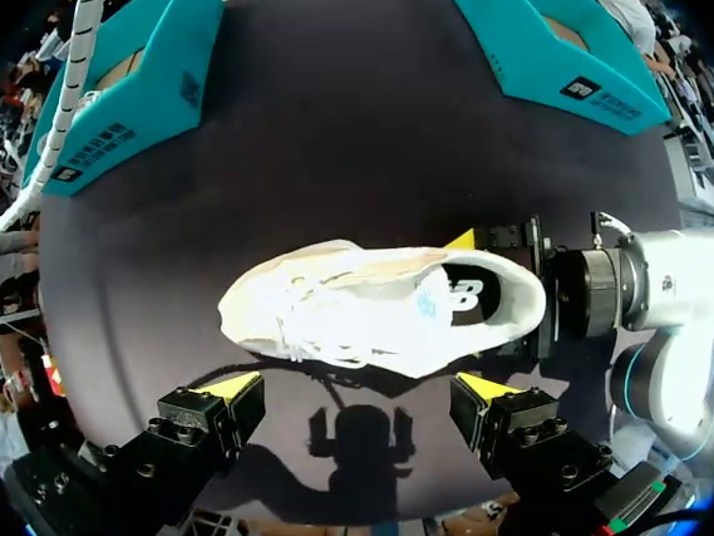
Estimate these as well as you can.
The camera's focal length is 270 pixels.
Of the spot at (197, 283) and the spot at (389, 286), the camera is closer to the spot at (389, 286).
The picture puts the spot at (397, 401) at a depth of 28.0 cm.
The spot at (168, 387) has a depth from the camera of 28.1 cm.
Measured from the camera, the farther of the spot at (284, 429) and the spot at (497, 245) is the spot at (284, 429).
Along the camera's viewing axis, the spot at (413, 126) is 27.0 cm out.
